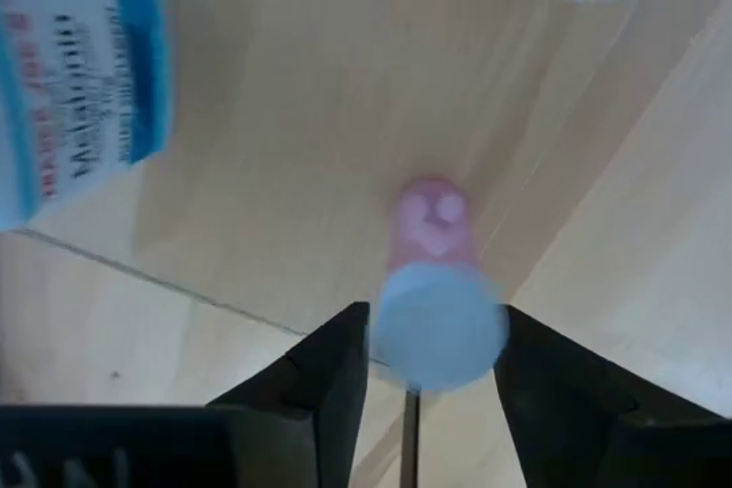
Supposing the image were spun a quarter turn twice, would the blue label at x=65, y=100 lie to the left or right of the pale blue-white cap at x=435, y=311?
right

An instruction says 'move ___ from the pale blue-white cap at x=435, y=311 to reach the blue label at x=65, y=100' in the camera's view. Which word would make it wrong, right or left?
right

Pushing a blind up over this picture from the bottom, which disappears first: the pale blue-white cap at x=435, y=311 or the blue label at x=65, y=100?
the pale blue-white cap

